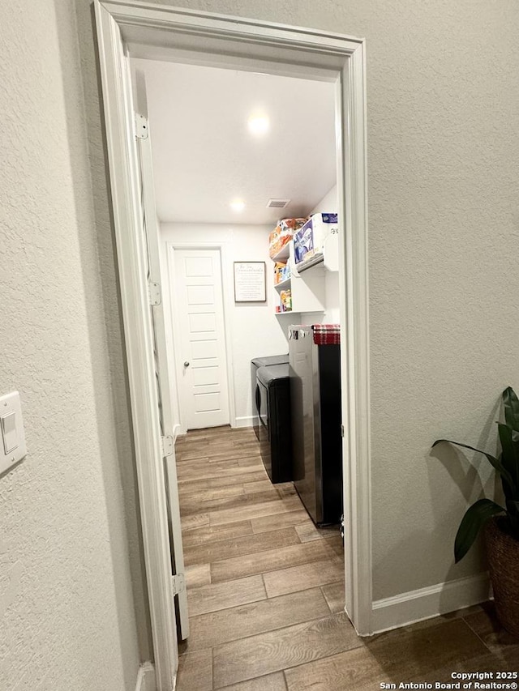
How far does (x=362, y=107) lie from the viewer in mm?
974

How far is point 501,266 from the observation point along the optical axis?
3.84 ft

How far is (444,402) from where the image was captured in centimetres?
117

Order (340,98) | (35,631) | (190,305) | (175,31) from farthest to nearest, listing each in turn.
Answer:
(190,305)
(340,98)
(175,31)
(35,631)

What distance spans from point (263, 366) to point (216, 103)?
6.76ft

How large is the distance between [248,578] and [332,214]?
2.32 meters

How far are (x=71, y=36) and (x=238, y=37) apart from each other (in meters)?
0.48

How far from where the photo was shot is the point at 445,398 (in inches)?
46.1

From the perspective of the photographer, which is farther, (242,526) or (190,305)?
(190,305)

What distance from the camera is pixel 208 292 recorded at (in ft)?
11.3

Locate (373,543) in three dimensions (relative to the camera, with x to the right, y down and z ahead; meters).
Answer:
(0.48, 0.84, 1.17)

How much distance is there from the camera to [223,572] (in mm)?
1522

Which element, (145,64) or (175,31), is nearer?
(175,31)

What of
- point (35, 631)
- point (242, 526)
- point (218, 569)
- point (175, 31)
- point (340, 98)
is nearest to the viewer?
point (35, 631)

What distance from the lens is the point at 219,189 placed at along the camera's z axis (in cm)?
246

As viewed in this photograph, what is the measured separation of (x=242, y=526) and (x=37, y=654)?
157 centimetres

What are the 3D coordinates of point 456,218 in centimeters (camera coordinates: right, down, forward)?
(78, -51, 111)

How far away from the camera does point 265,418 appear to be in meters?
2.52

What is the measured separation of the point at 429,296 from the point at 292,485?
1.87m

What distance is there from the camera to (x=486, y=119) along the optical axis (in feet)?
3.59

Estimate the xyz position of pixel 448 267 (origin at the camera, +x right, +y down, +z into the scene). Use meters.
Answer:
(0.76, -0.31, 1.12)

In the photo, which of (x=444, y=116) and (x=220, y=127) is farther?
(x=220, y=127)

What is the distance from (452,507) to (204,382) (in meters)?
2.79
